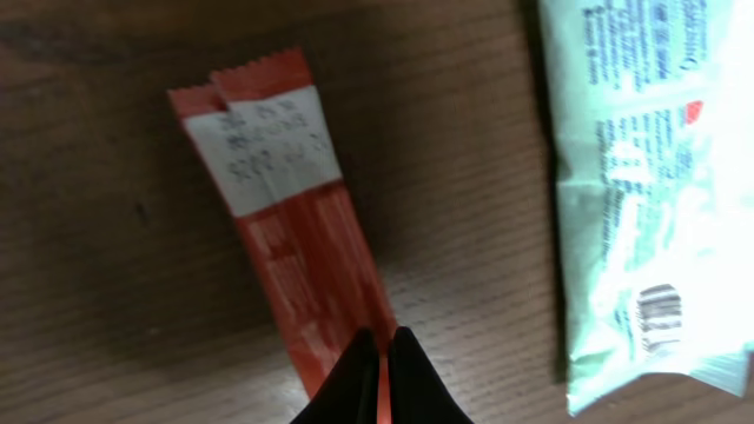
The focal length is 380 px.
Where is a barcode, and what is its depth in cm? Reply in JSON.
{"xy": [661, 318], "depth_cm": 10.8}
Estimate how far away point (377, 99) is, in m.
0.10
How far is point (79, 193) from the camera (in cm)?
9.2
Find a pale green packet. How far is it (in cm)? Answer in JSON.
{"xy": [648, 80], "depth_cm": 8.7}
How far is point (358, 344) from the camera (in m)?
0.08
